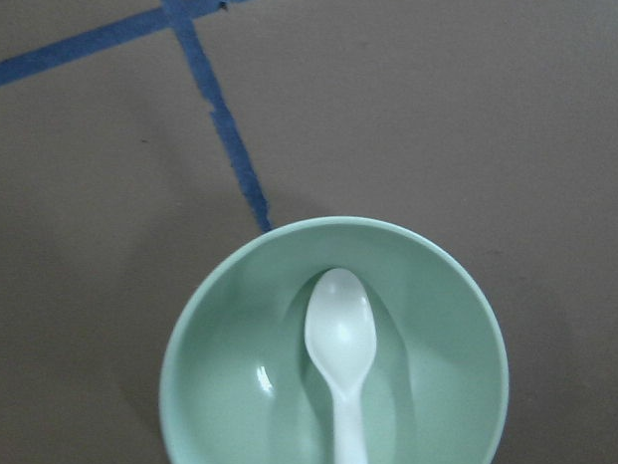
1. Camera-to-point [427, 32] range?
Depth: 23.1 cm.
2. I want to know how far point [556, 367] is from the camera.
Somewhere near 24.4 cm.
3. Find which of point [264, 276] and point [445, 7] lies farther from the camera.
Probably point [445, 7].
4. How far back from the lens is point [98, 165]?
Around 21.0 cm.
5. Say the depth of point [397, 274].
Roughly 21.2 cm.
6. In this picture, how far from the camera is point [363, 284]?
It's about 22.0 cm away.
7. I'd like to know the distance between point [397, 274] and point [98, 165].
Best guess: 14.5 cm.
